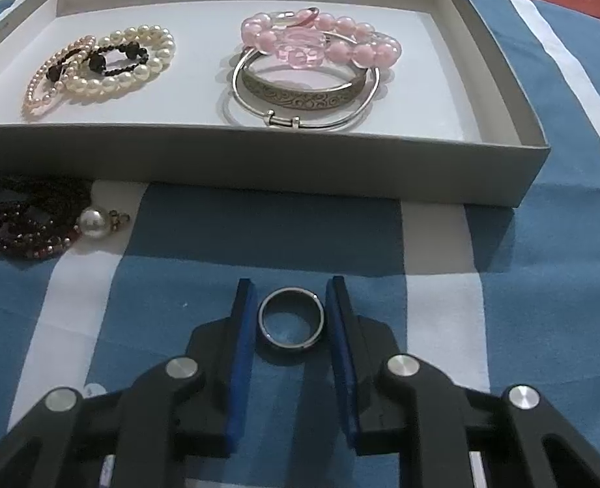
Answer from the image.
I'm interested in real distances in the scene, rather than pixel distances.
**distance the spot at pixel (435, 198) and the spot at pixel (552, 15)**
0.283 m

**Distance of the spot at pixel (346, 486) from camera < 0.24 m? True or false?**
True

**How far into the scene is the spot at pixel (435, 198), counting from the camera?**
0.147 m

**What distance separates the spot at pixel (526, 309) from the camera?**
0.127 m

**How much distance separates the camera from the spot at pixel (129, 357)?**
0.118 m

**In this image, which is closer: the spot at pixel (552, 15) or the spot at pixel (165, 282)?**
The spot at pixel (165, 282)

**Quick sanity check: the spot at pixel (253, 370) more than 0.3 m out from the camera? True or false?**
False

